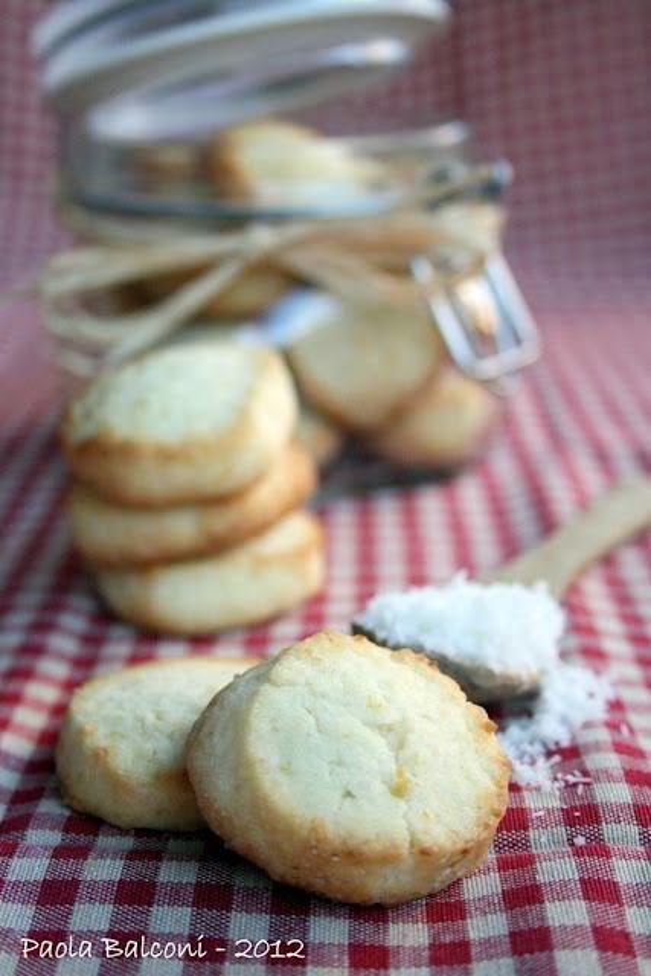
(1) How much is the width of the stack of cookie at (x=192, y=488) (cm)? No need to be exact. Number only.
Solution: 5
(2) Determine the physical width of the round cookie at (x=351, y=772). Measure in cm. No need to be exact. Number only.
Solution: 5
(3) Which is the more distant of the shredded coconut at (x=471, y=622) and the round cookie at (x=351, y=772)?
Solution: shredded coconut
(4) Could you tell me how far apart the shredded coconut at (x=471, y=622) and the raffia twine bow at (x=247, y=246) really are (cm)? No need to be exact. Number only.
Solution: 12
(5) Can u tell how long the raffia twine bow is
Measure in cm. No need to be exact. Number only.
Solution: 11
